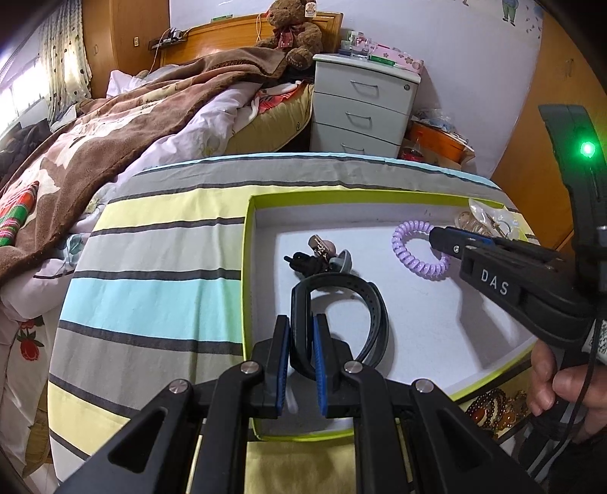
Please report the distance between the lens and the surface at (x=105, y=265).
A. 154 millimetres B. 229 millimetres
A
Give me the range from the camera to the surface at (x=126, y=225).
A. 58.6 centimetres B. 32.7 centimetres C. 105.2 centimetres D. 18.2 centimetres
D
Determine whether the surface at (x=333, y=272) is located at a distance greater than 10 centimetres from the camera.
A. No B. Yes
B
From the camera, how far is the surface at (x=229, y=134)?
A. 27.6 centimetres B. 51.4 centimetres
B
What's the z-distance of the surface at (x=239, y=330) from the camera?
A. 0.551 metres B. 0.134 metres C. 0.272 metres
B
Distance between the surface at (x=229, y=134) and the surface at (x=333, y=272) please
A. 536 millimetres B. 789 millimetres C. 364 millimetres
A
